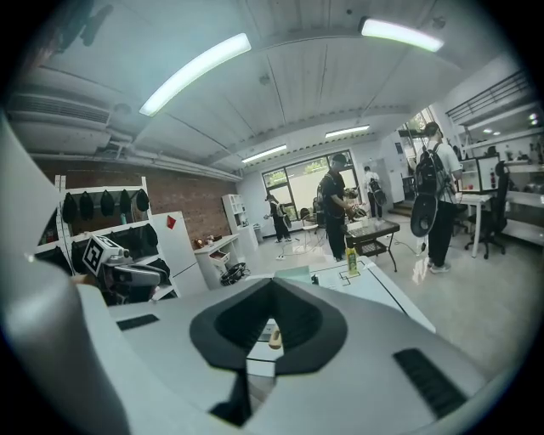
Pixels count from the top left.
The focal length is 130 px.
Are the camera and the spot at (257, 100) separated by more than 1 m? yep
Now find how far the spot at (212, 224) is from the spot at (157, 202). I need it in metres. 1.54 m
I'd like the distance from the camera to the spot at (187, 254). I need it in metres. 1.68 m
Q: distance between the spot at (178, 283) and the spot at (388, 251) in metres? 2.76 m
